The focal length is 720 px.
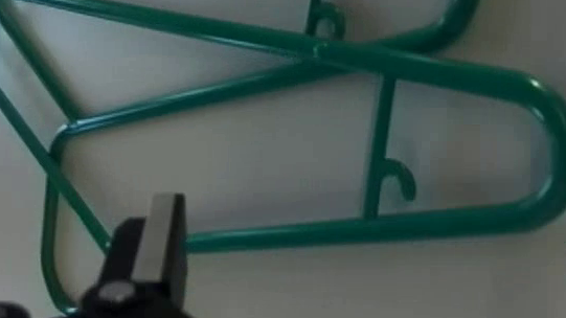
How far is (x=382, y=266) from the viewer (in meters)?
0.253

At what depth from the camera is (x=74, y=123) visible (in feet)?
1.233

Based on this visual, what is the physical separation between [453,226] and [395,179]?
30 mm

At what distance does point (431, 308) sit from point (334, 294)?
0.041 meters

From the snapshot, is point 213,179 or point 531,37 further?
point 213,179

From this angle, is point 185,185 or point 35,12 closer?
point 185,185

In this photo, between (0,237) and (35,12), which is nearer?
(35,12)

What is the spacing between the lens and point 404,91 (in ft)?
0.789

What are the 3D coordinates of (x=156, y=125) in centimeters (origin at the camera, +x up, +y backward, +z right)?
(1.6, -33.5, -6.0)

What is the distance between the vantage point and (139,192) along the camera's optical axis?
1.145 ft

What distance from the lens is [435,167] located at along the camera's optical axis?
235 mm

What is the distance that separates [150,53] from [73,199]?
9.1 centimetres

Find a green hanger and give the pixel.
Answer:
(446, 225)

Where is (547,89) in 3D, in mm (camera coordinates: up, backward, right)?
(19, -197, 71)

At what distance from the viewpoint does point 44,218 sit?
0.403 meters

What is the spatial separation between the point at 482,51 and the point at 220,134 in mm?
124

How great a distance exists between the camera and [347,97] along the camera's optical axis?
0.841ft

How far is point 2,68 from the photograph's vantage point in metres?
0.438
